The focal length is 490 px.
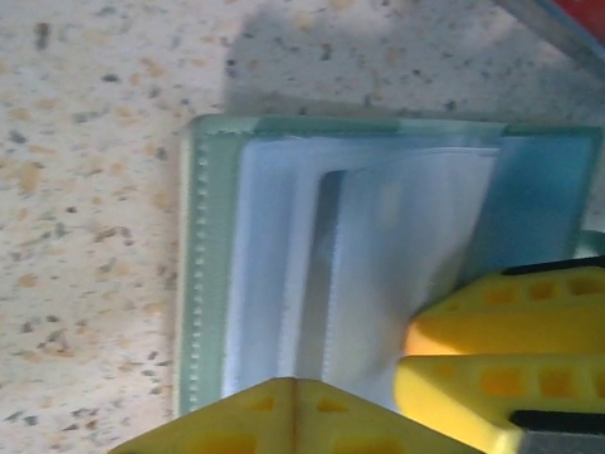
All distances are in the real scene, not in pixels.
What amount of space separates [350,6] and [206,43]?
3.6cm

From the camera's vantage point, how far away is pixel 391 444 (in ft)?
0.234

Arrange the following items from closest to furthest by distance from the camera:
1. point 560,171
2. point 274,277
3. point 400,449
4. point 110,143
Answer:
1. point 400,449
2. point 110,143
3. point 274,277
4. point 560,171

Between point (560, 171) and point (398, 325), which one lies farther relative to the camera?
point (560, 171)

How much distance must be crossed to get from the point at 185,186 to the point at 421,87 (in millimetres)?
69

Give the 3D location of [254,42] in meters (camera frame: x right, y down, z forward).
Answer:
(-0.010, -0.039, 0.102)

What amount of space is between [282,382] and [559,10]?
129 millimetres

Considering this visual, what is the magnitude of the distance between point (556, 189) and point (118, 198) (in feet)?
0.471

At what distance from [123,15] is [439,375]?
0.351 ft

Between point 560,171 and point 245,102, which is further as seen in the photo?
point 560,171

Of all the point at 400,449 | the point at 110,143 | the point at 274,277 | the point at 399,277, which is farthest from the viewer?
the point at 399,277

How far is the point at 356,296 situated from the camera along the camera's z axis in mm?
131

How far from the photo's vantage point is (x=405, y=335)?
150mm

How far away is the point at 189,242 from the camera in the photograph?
0.329 ft

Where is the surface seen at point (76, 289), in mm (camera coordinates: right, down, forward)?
(-45, 13, 96)

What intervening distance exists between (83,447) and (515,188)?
0.468ft

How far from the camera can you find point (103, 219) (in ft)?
0.312

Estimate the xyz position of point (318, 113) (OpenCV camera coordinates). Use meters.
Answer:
(0.004, -0.027, 0.115)

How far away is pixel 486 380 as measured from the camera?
120mm

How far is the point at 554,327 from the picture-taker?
13.4 cm

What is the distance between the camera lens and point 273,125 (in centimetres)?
10.3

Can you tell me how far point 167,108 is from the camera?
0.314ft

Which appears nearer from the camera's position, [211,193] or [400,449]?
[400,449]
